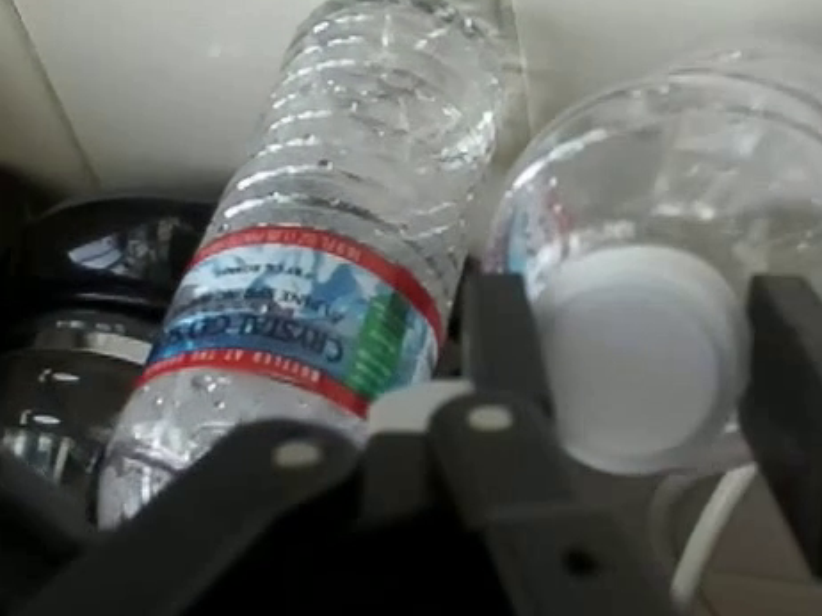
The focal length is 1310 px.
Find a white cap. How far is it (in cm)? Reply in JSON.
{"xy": [641, 317], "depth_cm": 16.3}
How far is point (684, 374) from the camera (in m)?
0.164
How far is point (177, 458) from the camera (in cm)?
25.7
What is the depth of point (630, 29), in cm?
34.9
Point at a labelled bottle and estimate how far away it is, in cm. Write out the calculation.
Position in the image: (308, 308)
Edge pixels: (209, 229), (440, 335)
Span in pixels = √((440 - 209)² + (335 - 229)²) = 254 px
True span ≈ 5.8 cm
Depth = focal length × true span / span in pixels = 1310 × 5.8 / 254 = 29.9 cm
